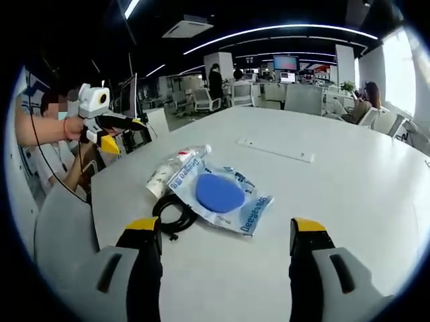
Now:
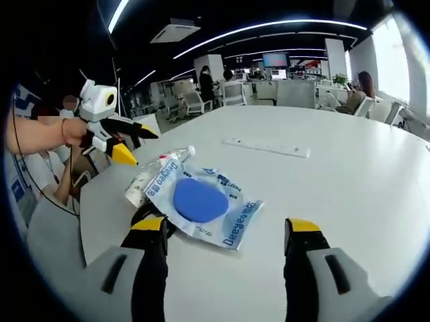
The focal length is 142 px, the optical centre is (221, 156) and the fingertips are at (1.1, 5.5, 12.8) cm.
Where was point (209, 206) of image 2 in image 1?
[228, 199]
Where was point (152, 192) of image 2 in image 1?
[175, 184]
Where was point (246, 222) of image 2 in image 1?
[259, 213]
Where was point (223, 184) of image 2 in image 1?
[240, 180]
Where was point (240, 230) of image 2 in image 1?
[255, 219]
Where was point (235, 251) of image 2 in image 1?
[251, 236]
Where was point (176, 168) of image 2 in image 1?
[197, 164]
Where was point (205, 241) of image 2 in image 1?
[225, 227]
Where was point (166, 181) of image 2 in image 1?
[188, 175]
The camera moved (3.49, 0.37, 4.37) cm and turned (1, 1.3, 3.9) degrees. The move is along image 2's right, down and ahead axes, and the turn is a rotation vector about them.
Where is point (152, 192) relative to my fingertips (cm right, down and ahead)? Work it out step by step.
In image 1: (175, 184)
Lens distortion: too large to triangulate
Estimated depth ≈ 26.3 cm
Right of the camera ≈ -14.3 cm
Down from the camera ≈ 7.4 cm
From the fingertips = (right, down, depth) − fingertips = (-14.3, 7.4, 26.3) − (1.1, 5.5, 12.8) = (-15.4, 1.9, 13.5) cm
Would the fingertips close on that exact spot? no
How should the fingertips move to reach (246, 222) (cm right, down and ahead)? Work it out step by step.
In image 1: (259, 213)
Lens distortion: too large to triangulate
Estimated depth ≈ 19.5 cm
Right of the camera ≈ 3.7 cm
Down from the camera ≈ 9.9 cm
From the fingertips = (right, down, depth) − fingertips = (3.7, 9.9, 19.5) − (1.1, 5.5, 12.8) = (2.6, 4.4, 6.7) cm
Would the fingertips close on that exact spot? no
